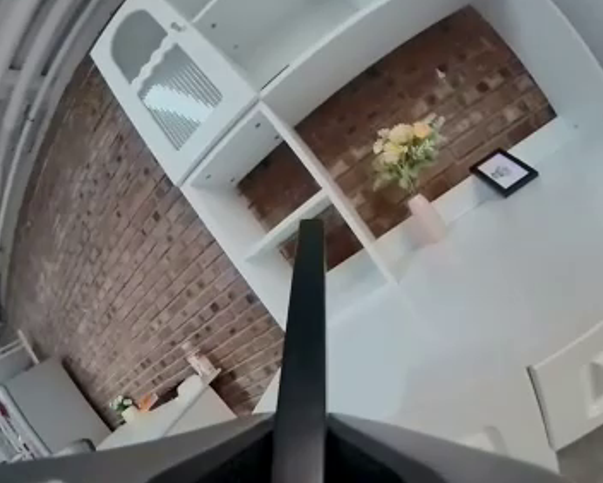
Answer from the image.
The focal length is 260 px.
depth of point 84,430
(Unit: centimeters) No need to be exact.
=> Maybe 126 centimeters.
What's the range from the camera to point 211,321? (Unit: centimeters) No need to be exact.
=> Maybe 104 centimeters.
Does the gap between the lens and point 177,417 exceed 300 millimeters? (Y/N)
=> Y
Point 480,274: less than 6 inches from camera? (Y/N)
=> N
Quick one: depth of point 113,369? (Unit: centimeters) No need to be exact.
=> About 131 centimeters.
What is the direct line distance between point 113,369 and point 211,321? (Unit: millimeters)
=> The distance is about 972 millimeters.
